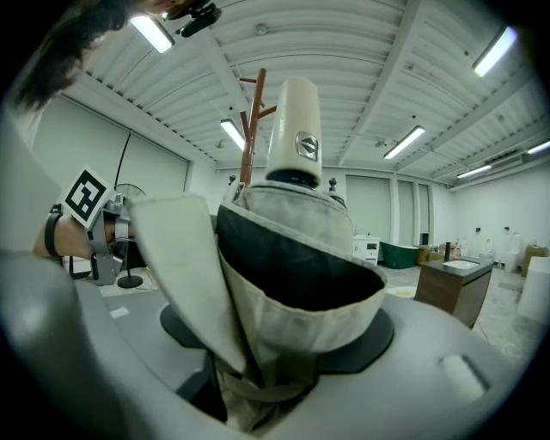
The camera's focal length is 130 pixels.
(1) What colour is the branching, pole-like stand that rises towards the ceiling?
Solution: Reddish brown
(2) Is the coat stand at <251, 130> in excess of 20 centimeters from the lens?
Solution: Yes.
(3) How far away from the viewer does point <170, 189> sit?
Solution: Maybe 253 centimeters.
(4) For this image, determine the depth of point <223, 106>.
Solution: The camera is 166 centimeters from point <223, 106>.
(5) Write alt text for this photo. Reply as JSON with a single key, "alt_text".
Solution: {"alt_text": "Fisheye view of an open fabric bag in a large white room, with a black-and-white square marker on a device at the left."}
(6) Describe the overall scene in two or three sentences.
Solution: A wide-angle camera looks across a big, bright room with a ribbed white ceiling and long strip lights. A pale fabric bag with a dark opening fills the middle of the view, with a cream-coloured object standing up behind it. Someone's arm and a device with a patterned square marker are at the left, and furniture and assorted items stand further back on the right.
